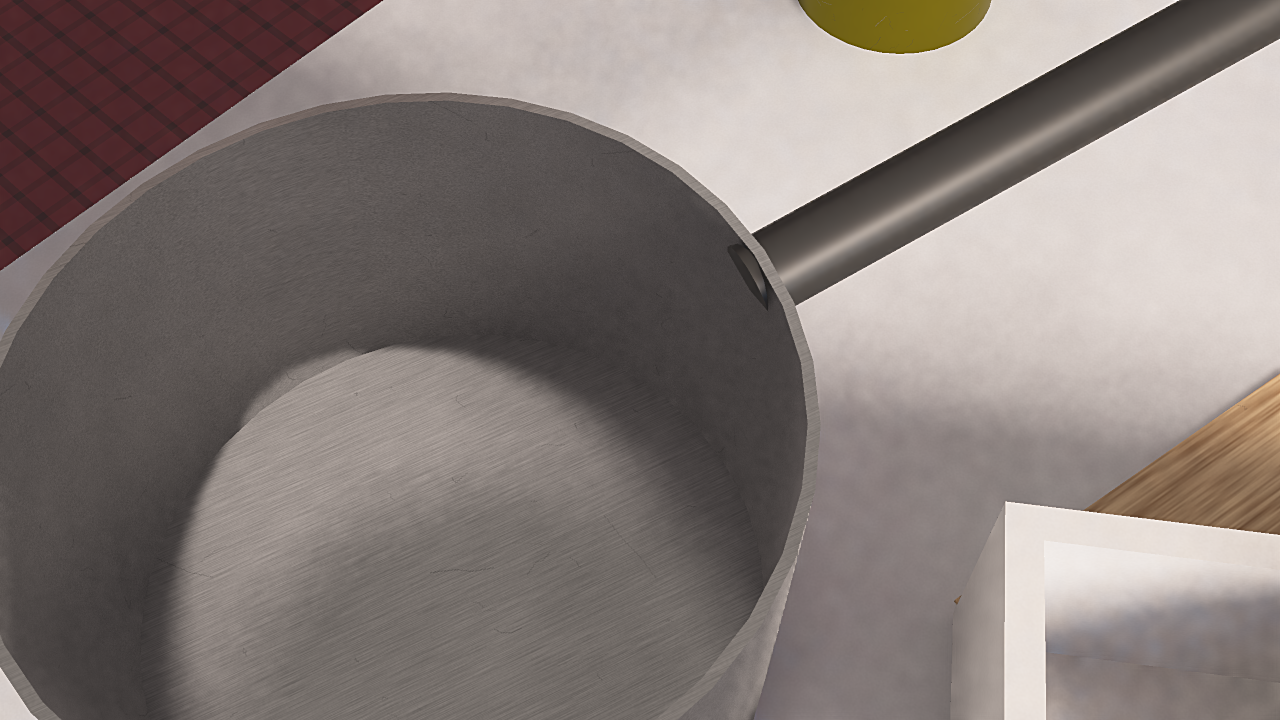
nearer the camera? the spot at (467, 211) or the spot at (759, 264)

The nearer one is the spot at (759, 264).

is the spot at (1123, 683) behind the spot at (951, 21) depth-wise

no

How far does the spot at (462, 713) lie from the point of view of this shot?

Its depth is about 39.7 cm.

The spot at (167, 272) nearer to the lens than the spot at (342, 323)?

yes

